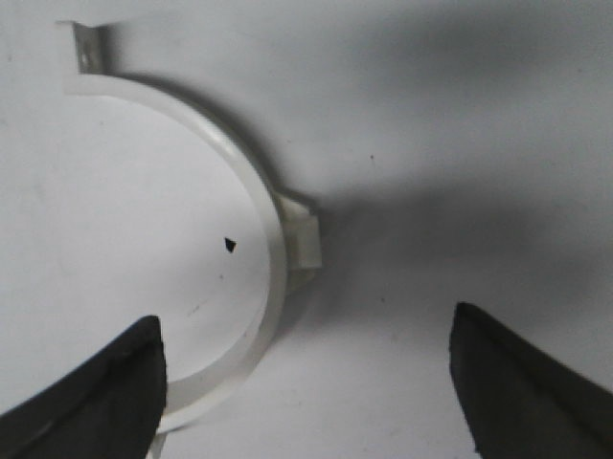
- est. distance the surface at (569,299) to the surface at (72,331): 193 millimeters
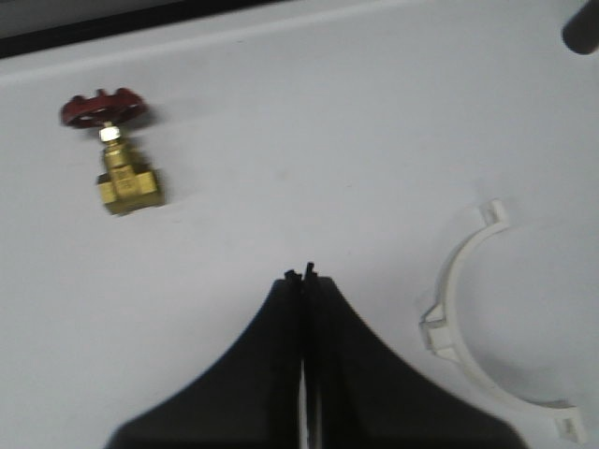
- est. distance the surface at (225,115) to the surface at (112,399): 196 millimeters
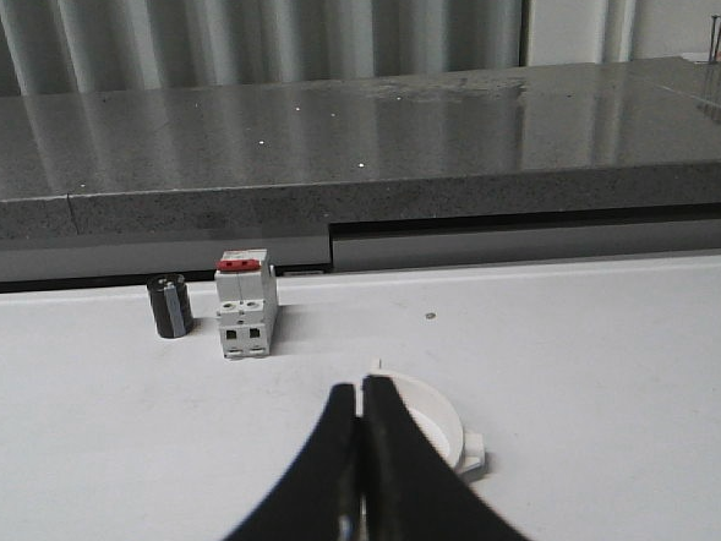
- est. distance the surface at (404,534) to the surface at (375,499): 22 millimeters
